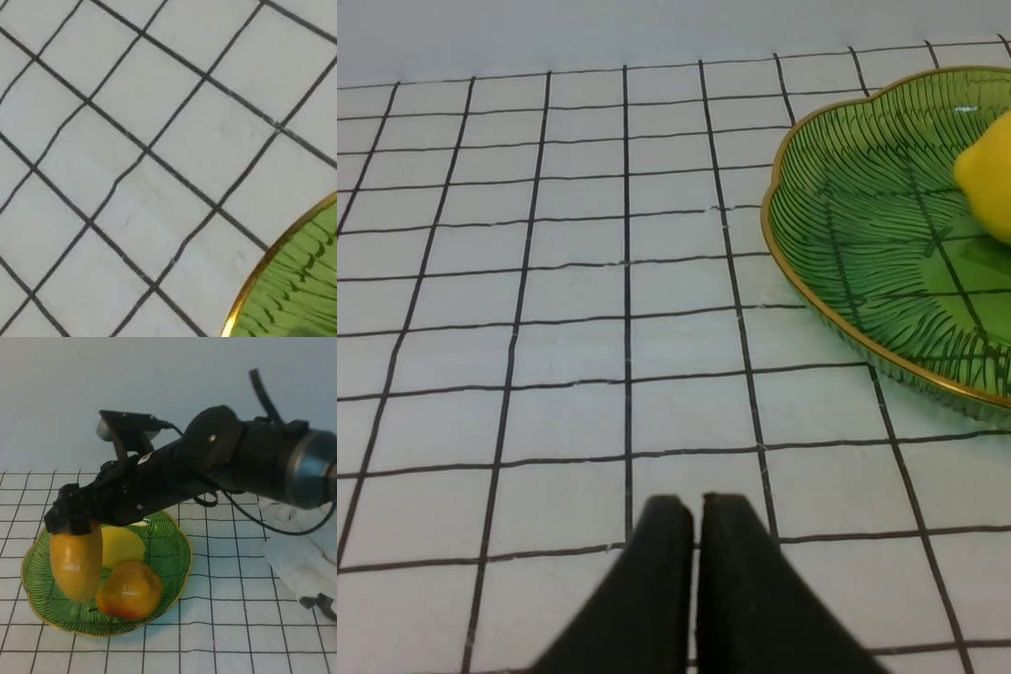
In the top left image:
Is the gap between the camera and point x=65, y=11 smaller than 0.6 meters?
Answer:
yes
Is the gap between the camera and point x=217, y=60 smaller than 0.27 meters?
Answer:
no
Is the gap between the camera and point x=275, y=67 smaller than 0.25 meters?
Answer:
no
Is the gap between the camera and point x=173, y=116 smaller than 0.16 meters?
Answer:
no
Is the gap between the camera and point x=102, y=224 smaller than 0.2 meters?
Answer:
no
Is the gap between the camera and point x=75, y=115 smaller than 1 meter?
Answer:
yes
